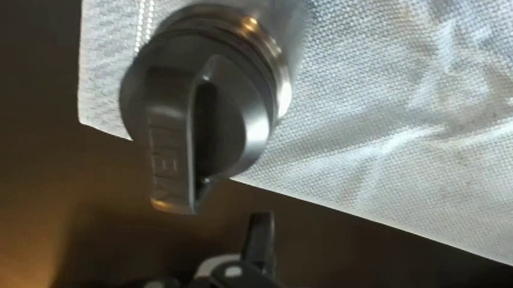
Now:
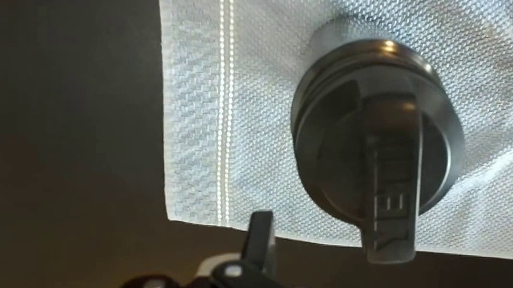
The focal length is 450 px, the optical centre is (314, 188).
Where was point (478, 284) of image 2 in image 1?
[361, 243]
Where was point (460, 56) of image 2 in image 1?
[377, 29]
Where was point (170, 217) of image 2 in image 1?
[81, 120]
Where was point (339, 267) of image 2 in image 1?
[237, 202]
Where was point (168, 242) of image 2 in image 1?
[77, 145]
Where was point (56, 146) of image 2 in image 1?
out of view
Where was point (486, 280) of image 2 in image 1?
[368, 241]
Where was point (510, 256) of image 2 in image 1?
[393, 225]
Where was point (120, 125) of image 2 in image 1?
[37, 20]
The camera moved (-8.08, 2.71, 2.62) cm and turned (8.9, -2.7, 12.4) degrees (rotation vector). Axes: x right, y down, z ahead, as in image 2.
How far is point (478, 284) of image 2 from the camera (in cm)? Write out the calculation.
In image 1: (361, 243)
Lens distortion: small
Corrected for the turn = (361, 243) rotated by (-8.9, 2.7, -12.4) degrees = (403, 302)
Shift in x = 403 - 478 = -75 px
Pixels from centre = 403 - 314 = 89 px
Depth = (focal length · move right - pixels from centre · move ahead) / shift = (450 · (-8.08) - 89 · 2.62) / (-75) = (-3636 - 233.18) / (-75) = -3869.18 / (-75) = 51.6 cm
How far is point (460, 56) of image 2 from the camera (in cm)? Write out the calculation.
In image 1: (377, 29)
Lens distortion: small
Corrected for the turn = (377, 29) rotated by (-8.9, 2.7, -12.4) degrees = (368, 91)
Shift in x = 368 - 460 = -92 px
Pixels from centre = 368 - 314 = 54 px
Depth = (focal length · move right - pixels from centre · move ahead) / shift = (450 · (-8.08) - 54 · 2.62) / (-92) = (-3636 - 141.48) / (-92) = -3777.48 / (-92) = 41.1 cm
